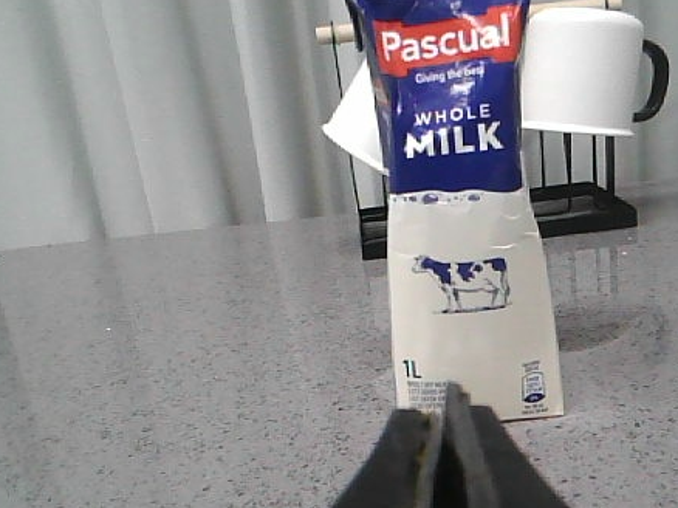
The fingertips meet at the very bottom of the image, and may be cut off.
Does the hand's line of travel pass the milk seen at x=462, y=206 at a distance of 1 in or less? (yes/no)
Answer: Yes.
